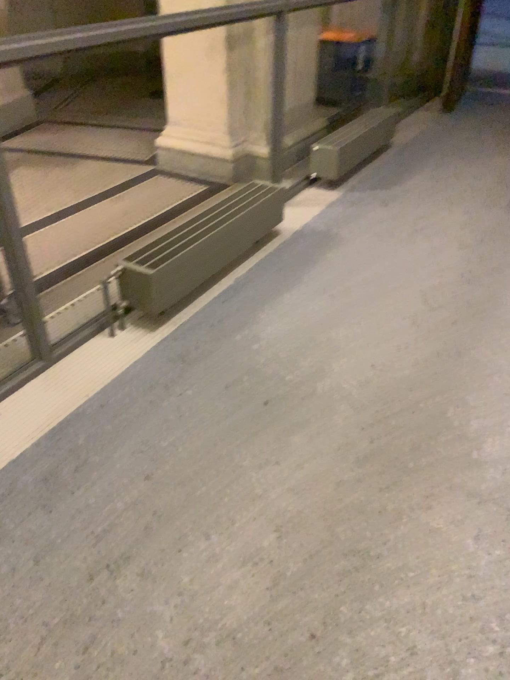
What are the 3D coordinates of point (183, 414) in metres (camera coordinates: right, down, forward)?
(-0.25, 0.29, 2.01)

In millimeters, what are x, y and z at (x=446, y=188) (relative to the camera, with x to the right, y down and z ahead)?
(1313, -983, 3840)

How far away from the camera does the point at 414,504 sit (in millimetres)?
1701

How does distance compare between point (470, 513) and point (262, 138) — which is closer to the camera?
point (470, 513)

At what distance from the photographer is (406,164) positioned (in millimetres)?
4254

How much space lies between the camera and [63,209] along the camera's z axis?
348 cm

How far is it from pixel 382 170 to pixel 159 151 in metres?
1.69

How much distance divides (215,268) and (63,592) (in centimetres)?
160

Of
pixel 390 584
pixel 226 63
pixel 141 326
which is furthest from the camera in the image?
pixel 226 63

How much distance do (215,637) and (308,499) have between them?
0.49m

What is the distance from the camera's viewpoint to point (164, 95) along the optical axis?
4207 millimetres

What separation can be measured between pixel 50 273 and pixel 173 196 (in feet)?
3.86

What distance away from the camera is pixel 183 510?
1685mm

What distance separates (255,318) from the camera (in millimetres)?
2510

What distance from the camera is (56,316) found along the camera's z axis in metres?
2.51

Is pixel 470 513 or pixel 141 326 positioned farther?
pixel 141 326

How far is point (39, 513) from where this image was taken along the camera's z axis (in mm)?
1667

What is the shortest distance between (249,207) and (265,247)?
291 mm

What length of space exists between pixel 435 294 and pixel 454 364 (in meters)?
0.53

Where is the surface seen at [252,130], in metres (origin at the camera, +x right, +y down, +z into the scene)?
(-0.01, -1.48, 4.10)

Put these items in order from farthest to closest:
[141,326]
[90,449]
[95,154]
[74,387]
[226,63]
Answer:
[95,154], [226,63], [141,326], [74,387], [90,449]

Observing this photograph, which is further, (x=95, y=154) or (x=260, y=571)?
(x=95, y=154)

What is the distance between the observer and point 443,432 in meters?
1.95
